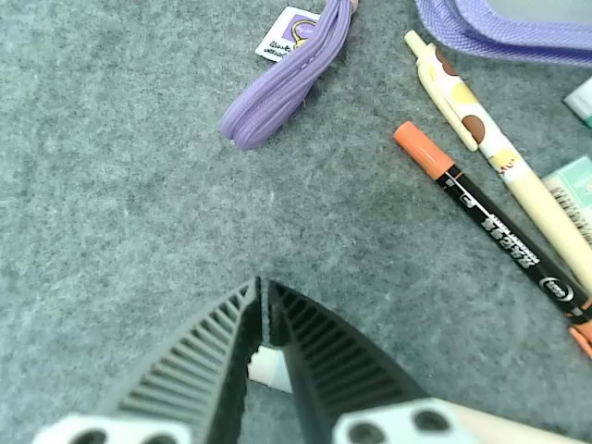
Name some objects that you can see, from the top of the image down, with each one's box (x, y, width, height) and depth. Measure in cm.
1. purple cord: [218, 0, 134, 150], 16.2 cm
2. purple zippered pouch: [415, 0, 177, 67], 17.6 cm
3. cream retractable pen: [404, 31, 188, 264], 17.2 cm
4. green white eraser: [564, 78, 28, 50], 17.7 cm
5. black orange marker: [393, 122, 199, 236], 15.6 cm
6. green white eraser: [543, 155, 49, 90], 16.4 cm

